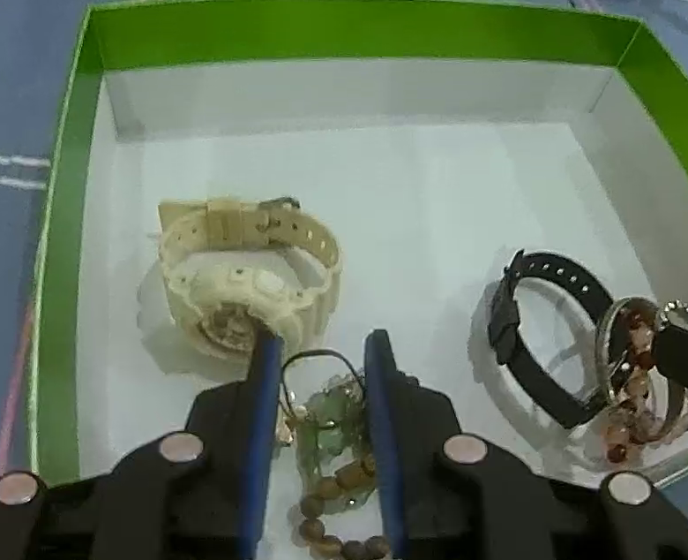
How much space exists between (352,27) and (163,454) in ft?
0.625

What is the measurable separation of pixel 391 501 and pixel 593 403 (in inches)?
5.21

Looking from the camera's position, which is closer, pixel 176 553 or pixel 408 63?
pixel 176 553

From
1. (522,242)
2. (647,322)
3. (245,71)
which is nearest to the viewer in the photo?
(647,322)

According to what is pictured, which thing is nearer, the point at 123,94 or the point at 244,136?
the point at 123,94

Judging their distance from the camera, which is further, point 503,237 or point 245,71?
point 503,237

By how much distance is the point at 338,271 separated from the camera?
0.186 m

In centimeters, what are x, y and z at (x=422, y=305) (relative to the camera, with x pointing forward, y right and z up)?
(21.8, 3.1, -1.0)

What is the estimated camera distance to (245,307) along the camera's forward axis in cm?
16.6

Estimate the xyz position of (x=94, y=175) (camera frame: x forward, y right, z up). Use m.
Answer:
(0.189, -0.095, 0.038)

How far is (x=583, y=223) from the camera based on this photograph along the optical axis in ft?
0.825

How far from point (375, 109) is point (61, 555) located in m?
0.233

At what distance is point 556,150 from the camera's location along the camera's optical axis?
27.4 cm

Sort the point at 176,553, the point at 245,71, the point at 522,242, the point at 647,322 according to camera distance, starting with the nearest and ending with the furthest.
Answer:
1. the point at 176,553
2. the point at 647,322
3. the point at 245,71
4. the point at 522,242

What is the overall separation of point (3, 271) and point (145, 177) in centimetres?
7.7

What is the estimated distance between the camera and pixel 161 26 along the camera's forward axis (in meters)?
0.190

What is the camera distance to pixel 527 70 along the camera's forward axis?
25.2 centimetres

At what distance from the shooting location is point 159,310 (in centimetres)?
19.9

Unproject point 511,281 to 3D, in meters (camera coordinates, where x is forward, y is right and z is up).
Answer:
(0.206, 0.065, -0.002)

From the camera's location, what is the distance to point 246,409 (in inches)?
3.70

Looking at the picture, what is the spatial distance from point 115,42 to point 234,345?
0.427 ft

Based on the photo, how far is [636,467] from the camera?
0.193 m

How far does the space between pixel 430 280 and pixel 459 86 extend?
0.101 m
